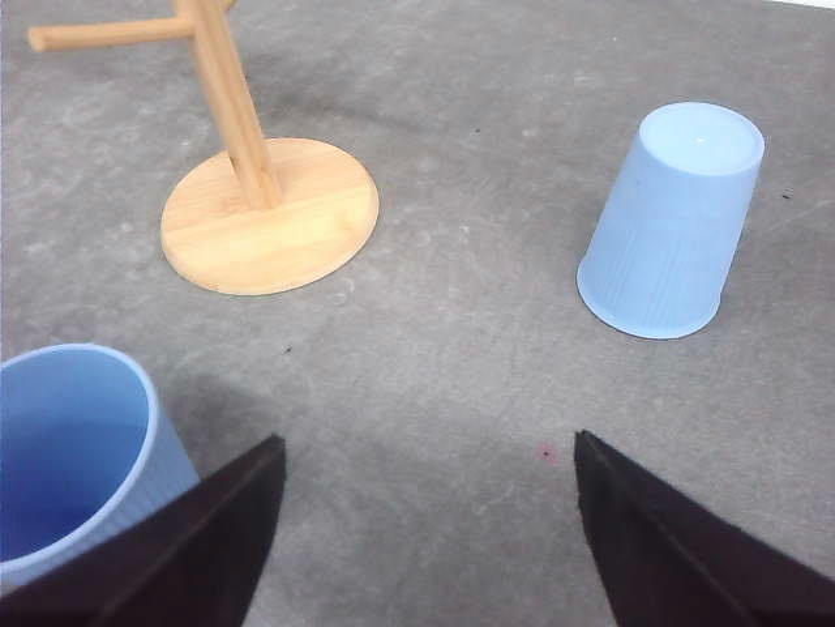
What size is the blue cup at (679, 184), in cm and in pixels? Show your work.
Real span ≈ 12.7 cm
Edges: (634, 335), (704, 103)
Span in the image = √((704 - 634)² + (335 - 103)²) = 242 px
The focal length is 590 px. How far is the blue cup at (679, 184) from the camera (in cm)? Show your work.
Depth = focal length × real span / span in the image = 590 × 12.7 / 242 = 31.0 cm
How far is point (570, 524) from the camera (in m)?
0.28
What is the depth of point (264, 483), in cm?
10.9
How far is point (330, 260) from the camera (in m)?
0.39
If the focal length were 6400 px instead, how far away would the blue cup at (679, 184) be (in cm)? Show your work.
Depth = focal length × real span / span in the image = 6400 × 12.7 / 242 = 335.9 cm
